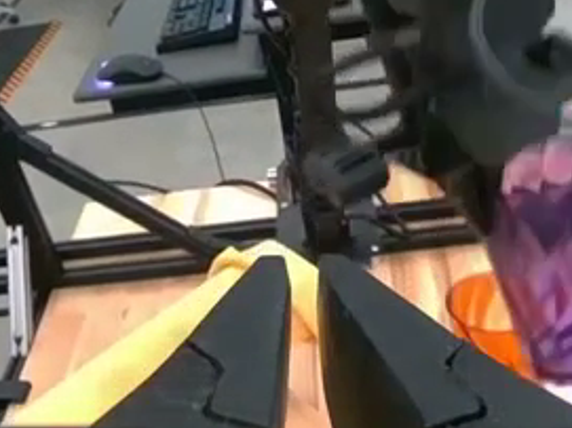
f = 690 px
Input: Which is closest to the camera between point 454,270 and point 112,57?
Output: point 454,270
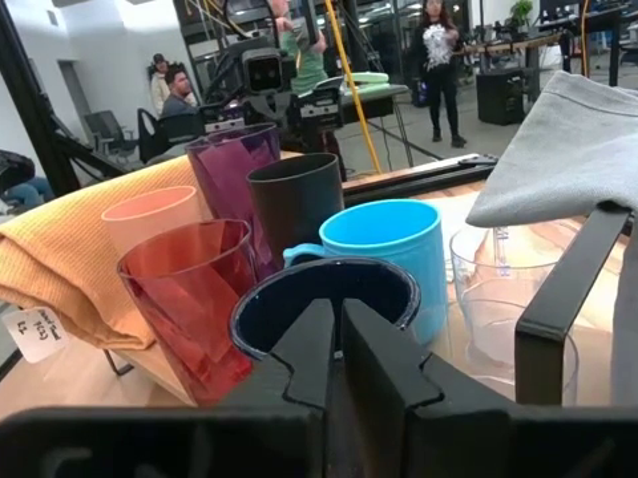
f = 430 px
Input: Which is closest to the camera between point 186,453 and point 81,124?
Output: point 186,453
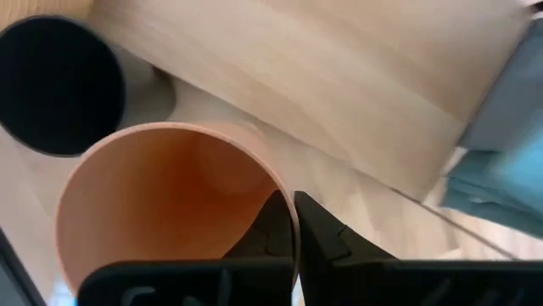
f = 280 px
Input: Which is closest to the camera between the peach-orange cup @ 170,200 and point 379,125?
Output: peach-orange cup @ 170,200
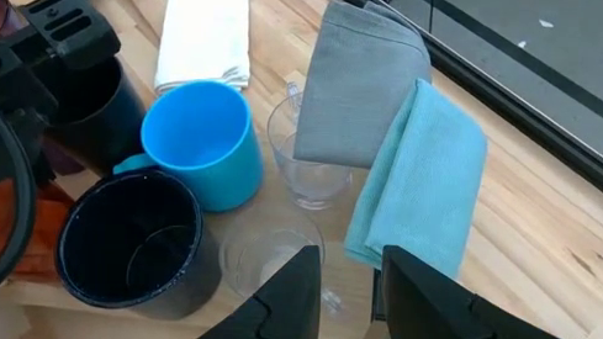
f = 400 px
Input: Which is closest to the camera between the bright blue mug @ 201,142 and point 400,126?
Output: point 400,126
